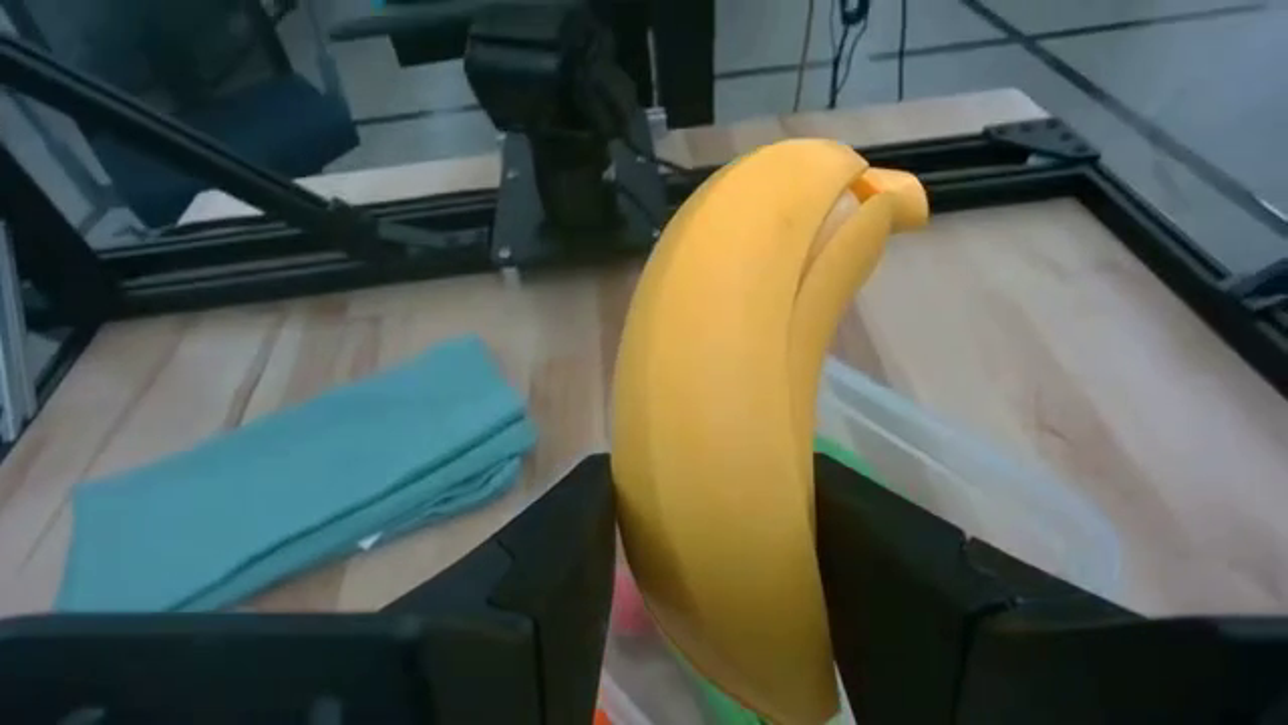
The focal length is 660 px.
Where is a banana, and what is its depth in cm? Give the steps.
Position in the image: (761, 260)
Edges: (701, 671), (799, 140)
Apparent size = √((799 − 701)² + (671 − 140)²) = 540 px
Real size ≈ 8.3 cm
Distance from the camera = focal length × real size ÷ apparent size = 660 × 8.3 ÷ 540 = 10.1 cm
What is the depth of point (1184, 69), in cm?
237.8
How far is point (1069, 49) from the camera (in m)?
2.597
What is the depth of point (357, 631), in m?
0.035
